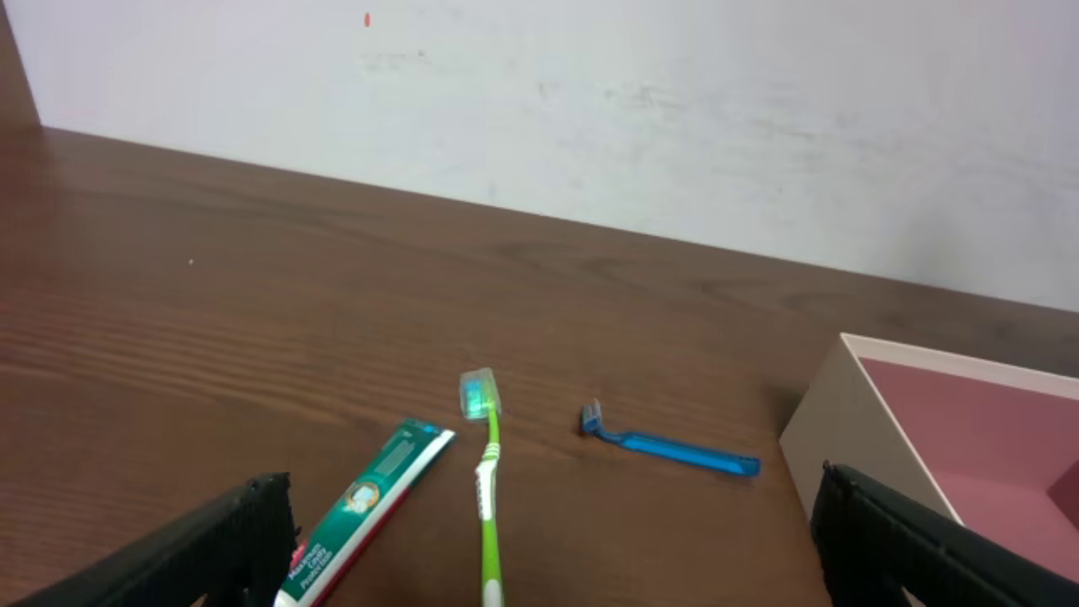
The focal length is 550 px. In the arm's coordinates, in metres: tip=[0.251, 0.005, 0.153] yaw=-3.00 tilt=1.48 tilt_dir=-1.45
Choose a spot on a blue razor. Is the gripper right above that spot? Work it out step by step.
Blue razor: at (735, 464)
Going straight down, the gripper lands: below the picture
Offset right in the picture ~ 0.149 m
Offset up in the picture ~ 0.167 m
Picture right, in the arm's axes = (cos(yaw), sin(yaw)) = (cos(-3.00), sin(-3.00)) = (-0.990, -0.141)
Picture up, in the arm's axes = (-sin(yaw), cos(yaw)) = (0.141, -0.990)
Move = offset right * picture right + offset up * picture up = 0.149 * (-0.990, -0.141) + 0.167 * (0.141, -0.990) = (-0.124, -0.186) m
Target = tip + move = (0.251, 0.005) + (-0.124, -0.186) = (0.127, -0.181) m
Distance to move = sqrt((-0.124)**2 + (-0.186)**2) = 0.224 m
Lined up (within 0.02 m)? 0.224 >= 0.02, so no
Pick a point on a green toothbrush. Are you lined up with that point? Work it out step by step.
Green toothbrush: at (481, 405)
Going straight down, the gripper lands: below the picture
Offset right in the picture ~ -0.008 m
Offset up in the picture ~ 0.187 m
Picture right, in the arm's axes = (cos(yaw), sin(yaw)) = (cos(-3.00), sin(-3.00)) = (-0.990, -0.141)
Picture up, in the arm's axes = (-sin(yaw), cos(yaw)) = (0.141, -0.990)
Move = offset right * picture right + offset up * picture up = -0.008 * (-0.990, -0.141) + 0.187 * (0.141, -0.990) = (0.034, -0.184) m
Target = tip + move = (0.251, 0.005) + (0.034, -0.184) = (0.285, -0.179) m
Distance to move = sqrt(0.034**2 + (-0.184)**2) = 0.187 m
Lined up (within 0.02 m)? 0.187 >= 0.02, so no
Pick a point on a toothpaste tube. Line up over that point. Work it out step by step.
Toothpaste tube: at (343, 533)
Going straight down, the gripper lands: below the picture
Offset right in the picture ~ -0.059 m
Offset up in the picture ~ 0.087 m
Picture right, in the arm's axes = (cos(yaw), sin(yaw)) = (cos(-3.00), sin(-3.00)) = (-0.990, -0.141)
Picture up, in the arm's axes = (-sin(yaw), cos(yaw)) = (0.141, -0.990)
Move = offset right * picture right + offset up * picture up = -0.059 * (-0.990, -0.141) + 0.087 * (0.141, -0.990) = (0.071, -0.078) m
Target = tip + move = (0.251, 0.005) + (0.071, -0.078) = (0.322, -0.073) m
Distance to move = sqrt(0.071**2 + (-0.078)**2) = 0.105 m
Lined up before moving (within 0.02 m)? 0.105 >= 0.02, so no
